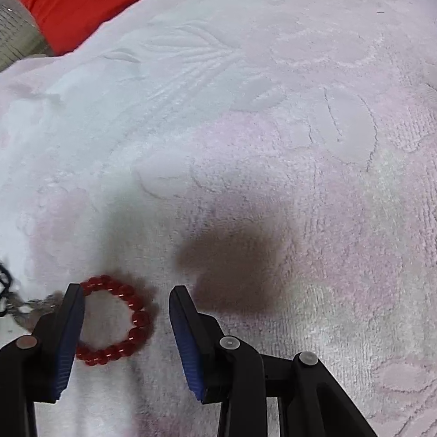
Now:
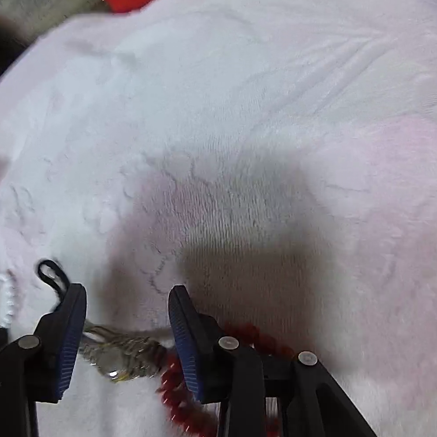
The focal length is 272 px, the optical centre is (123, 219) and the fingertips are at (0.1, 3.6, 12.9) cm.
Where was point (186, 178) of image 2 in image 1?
[73, 190]
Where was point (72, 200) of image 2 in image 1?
[11, 217]
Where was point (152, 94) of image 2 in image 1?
[65, 130]
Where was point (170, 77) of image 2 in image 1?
[78, 116]
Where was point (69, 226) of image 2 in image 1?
[8, 235]
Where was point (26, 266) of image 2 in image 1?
out of view
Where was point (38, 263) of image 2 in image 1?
out of view
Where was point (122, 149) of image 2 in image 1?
[43, 175]
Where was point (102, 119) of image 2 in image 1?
[32, 152]
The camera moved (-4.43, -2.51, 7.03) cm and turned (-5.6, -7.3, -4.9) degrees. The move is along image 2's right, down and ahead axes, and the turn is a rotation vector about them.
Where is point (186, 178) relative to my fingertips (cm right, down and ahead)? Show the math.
In image 1: (73, 190)
Lens distortion: small
Without the rotation = (73, 190) rotated by (5.6, 7.3, 4.9) degrees = (111, 161)
Disparity in x = 111 − 186 = -75 px
Pixels from centre = 111 − 123 = -12 px
Depth = (focal length × move right − pixels from centre × move ahead) / disparity = (272 × (-4.43) − (-12) × 7.03) / (-75) = (-1204.96 − (-84.36)) / (-75) = -1120.6 / (-75) = 14.9 cm
Right of the camera ≈ 3.6 cm
Down from the camera ≈ -2.3 cm
From the fingertips = (right, down, depth) − fingertips = (3.6, -2.3, 14.9) − (0.1, 3.6, 12.9) = (3.5, -5.9, 2.0) cm
If I closed now, would that point be between the fingertips? no
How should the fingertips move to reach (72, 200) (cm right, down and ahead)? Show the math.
In image 1: (11, 217)
Lens distortion: too large to triangulate
Estimated depth ≈ 23.1 cm
Right of the camera = (x − centre x) × depth / focal length = (72 − 123) × 23.1 / 272 = -4.3 cm
Down from the camera = (y − centre y) × depth / focal length = (200 − 219) × 23.1 / 272 = -1.6 cm
From the fingertips = (right, down, depth) − fingertips = (-4.3, -1.6, 23.1) − (0.1, 3.6, 12.9) = (-4.4, -5.2, 10.2) cm
If I closed now, would that point be between the fingertips? no
